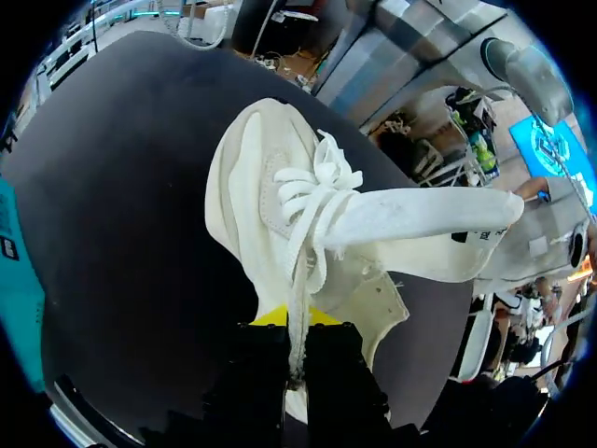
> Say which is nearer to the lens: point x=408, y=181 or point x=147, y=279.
point x=147, y=279
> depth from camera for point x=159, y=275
201 mm
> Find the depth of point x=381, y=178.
385 mm
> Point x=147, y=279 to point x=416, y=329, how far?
500 mm
